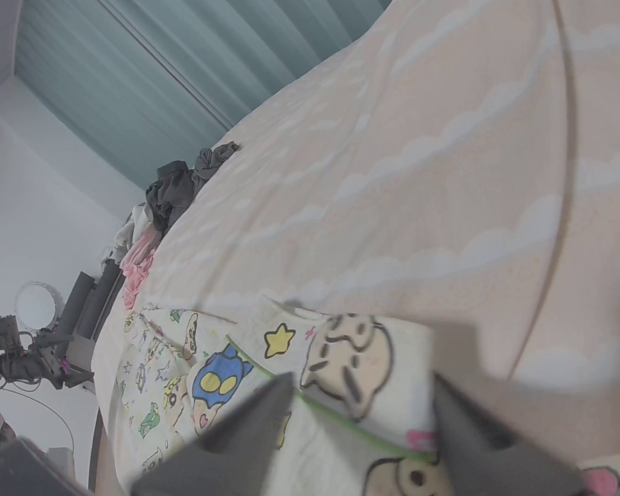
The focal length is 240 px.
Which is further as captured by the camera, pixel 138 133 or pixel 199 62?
pixel 138 133

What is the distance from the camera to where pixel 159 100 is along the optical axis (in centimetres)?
152.0

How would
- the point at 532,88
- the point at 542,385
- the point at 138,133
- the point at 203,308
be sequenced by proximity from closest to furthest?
the point at 542,385 → the point at 532,88 → the point at 203,308 → the point at 138,133

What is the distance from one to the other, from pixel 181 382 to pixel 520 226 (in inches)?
9.28

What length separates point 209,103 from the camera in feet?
4.884

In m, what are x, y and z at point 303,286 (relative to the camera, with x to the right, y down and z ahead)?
(-0.004, 0.026, 0.164)

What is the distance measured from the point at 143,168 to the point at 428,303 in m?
2.932

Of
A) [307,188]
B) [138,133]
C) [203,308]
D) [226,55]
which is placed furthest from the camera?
[138,133]

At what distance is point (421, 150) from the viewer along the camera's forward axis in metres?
0.125

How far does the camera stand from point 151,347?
26.8 centimetres

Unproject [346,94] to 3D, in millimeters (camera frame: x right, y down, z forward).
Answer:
(42, -202, 283)

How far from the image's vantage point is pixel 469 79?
0.327 feet

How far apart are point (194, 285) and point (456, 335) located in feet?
1.114

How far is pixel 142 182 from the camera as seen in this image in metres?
2.452

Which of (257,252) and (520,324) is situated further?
(257,252)

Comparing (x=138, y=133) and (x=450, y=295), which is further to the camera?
(x=138, y=133)

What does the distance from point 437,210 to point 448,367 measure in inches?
2.86

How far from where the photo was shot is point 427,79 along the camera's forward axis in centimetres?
12.4

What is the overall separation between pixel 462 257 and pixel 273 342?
0.356 feet

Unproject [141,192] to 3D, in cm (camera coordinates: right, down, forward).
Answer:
(-196.5, -62.4, 251.2)

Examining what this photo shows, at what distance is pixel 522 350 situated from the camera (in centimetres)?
5.9

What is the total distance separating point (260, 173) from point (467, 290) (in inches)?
13.93

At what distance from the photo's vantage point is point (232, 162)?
0.665 metres
